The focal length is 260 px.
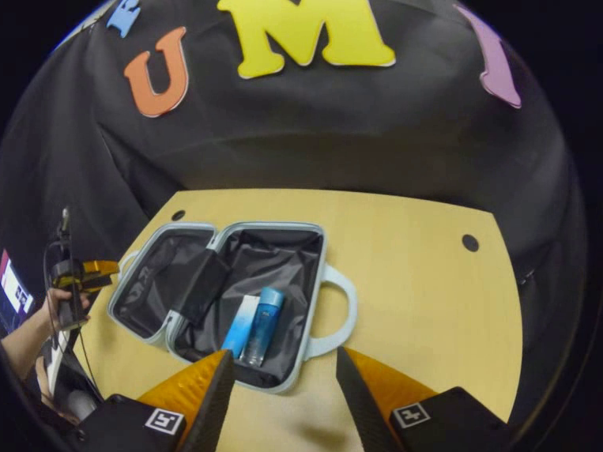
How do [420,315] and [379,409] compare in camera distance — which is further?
[420,315]

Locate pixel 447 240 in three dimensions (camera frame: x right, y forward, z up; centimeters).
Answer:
(33.7, 53.3, -2.3)

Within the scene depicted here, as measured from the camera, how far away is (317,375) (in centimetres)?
34.5

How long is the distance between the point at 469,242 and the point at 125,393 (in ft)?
2.783

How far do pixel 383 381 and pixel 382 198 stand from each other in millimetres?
638

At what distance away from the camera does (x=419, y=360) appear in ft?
1.087

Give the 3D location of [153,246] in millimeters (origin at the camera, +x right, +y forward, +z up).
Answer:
(-352, 551, -42)

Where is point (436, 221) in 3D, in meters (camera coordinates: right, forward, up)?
(0.335, 0.587, 0.026)

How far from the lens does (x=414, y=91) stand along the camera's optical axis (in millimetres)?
493

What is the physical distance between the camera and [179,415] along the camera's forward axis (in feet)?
0.199

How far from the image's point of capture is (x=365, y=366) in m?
0.115

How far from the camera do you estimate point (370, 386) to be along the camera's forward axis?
94 mm

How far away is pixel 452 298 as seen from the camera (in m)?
0.417

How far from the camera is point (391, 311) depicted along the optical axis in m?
0.418

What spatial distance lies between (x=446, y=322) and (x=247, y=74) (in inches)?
29.35

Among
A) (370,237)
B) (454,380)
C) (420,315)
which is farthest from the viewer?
(370,237)

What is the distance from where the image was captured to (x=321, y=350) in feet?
1.184

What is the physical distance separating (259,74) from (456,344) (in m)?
0.765

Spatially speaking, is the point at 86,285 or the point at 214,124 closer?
the point at 86,285

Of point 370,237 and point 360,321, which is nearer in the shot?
point 360,321

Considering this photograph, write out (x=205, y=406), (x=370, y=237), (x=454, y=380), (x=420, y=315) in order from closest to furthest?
(x=205, y=406), (x=454, y=380), (x=420, y=315), (x=370, y=237)

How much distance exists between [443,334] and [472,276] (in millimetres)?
168

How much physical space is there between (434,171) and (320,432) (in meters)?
0.711
